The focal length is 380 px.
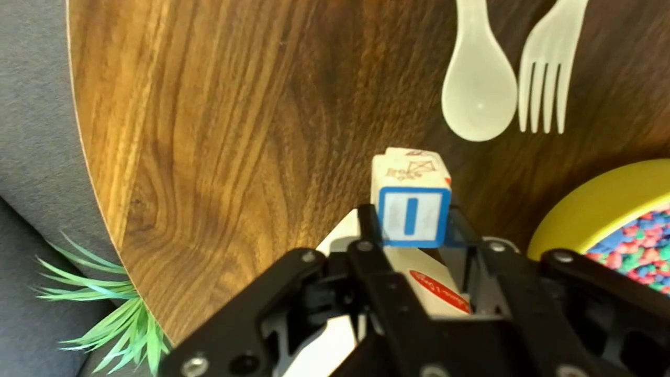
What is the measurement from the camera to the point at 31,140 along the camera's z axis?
90.2 centimetres

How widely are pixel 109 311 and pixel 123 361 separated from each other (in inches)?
12.33

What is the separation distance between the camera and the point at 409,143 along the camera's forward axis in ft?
0.704

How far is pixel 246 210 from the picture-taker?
0.239 meters

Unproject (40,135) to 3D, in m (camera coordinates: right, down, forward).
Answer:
(-0.693, -0.126, 0.894)

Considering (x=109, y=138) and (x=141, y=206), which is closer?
(x=109, y=138)

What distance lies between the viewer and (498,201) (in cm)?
23.3

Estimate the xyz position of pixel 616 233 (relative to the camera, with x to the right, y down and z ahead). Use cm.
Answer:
(13.6, 2.1, 18.8)

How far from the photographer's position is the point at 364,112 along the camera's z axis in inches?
8.10

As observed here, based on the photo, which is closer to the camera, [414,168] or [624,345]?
[624,345]

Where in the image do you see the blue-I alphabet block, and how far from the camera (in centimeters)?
(412, 202), 15.2 centimeters

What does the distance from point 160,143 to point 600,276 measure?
211 mm

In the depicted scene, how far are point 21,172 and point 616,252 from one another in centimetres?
119.6

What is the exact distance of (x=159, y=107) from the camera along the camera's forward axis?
0.206 m

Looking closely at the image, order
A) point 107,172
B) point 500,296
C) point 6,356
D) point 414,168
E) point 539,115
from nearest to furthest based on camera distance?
point 500,296, point 414,168, point 539,115, point 107,172, point 6,356

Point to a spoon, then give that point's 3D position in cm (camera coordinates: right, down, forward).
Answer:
(479,97), at (7.1, -4.7, 19.3)

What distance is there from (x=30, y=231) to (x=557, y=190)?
1269mm

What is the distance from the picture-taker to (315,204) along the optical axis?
0.236 meters

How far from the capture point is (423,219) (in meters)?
0.156
